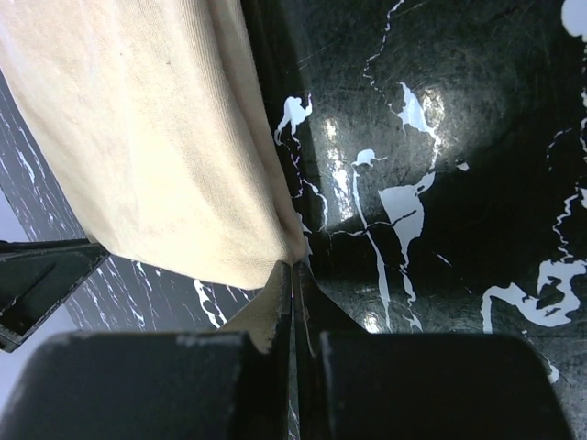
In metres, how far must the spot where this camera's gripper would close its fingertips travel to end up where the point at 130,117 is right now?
0.097

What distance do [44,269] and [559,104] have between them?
308mm

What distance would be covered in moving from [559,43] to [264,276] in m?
0.120

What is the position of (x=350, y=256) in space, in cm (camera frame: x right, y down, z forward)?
(1.9, 1.2, 13.1)

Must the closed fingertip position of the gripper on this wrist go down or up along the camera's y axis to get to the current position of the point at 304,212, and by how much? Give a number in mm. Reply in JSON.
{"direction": "up", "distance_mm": 24}

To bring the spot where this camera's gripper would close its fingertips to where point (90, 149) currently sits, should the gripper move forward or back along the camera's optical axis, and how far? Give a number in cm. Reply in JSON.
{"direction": "forward", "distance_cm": 6.8}

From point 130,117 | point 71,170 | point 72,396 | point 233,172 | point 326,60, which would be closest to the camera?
point 72,396

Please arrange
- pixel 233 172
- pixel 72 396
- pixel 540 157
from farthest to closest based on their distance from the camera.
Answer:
pixel 233 172, pixel 540 157, pixel 72 396

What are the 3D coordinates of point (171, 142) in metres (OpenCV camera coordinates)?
(-0.051, -0.033, 0.143)

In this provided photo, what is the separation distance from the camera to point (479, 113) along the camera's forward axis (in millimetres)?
84

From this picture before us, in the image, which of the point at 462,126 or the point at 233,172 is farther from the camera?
the point at 233,172

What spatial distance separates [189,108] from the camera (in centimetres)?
12.7

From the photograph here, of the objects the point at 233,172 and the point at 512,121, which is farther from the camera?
the point at 233,172

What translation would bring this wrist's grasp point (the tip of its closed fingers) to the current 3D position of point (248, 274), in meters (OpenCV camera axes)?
(-0.020, 0.003, 0.010)

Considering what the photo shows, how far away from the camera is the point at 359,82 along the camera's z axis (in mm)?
101

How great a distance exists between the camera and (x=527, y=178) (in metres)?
0.083

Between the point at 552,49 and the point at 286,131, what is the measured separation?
0.078 metres

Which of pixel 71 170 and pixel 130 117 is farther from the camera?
pixel 71 170

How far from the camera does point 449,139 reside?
0.091 meters

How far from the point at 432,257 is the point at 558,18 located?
6.4 centimetres

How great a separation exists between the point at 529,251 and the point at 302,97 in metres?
0.079

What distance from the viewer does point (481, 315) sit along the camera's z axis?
106 mm

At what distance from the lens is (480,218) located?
9.4 cm

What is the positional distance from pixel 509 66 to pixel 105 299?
1.464ft

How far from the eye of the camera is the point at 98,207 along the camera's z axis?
249 mm

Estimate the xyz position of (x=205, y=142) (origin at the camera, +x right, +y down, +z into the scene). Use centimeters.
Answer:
(-3.3, -2.9, 12.9)

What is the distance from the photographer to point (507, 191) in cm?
8.7
